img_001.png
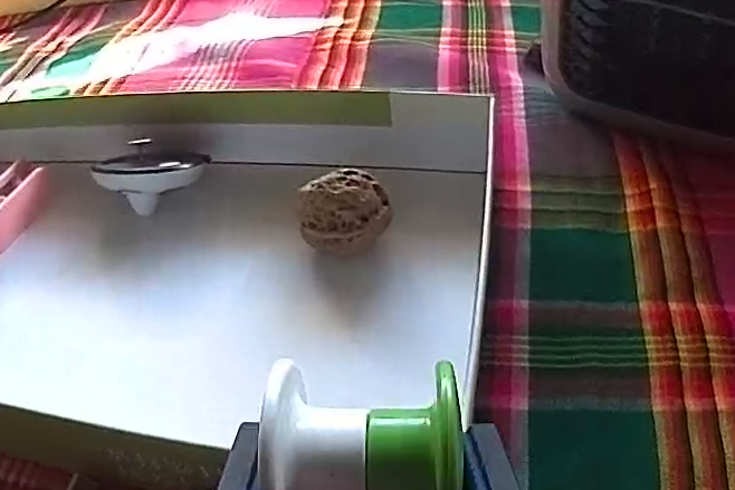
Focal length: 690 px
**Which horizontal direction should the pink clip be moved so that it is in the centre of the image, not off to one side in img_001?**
Right

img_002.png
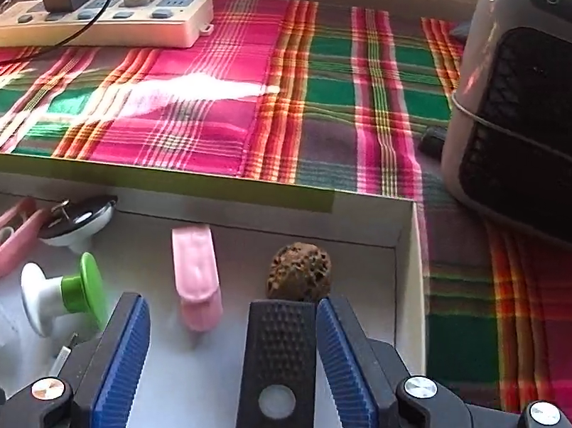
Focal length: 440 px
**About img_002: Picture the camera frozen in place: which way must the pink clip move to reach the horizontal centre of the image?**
Right

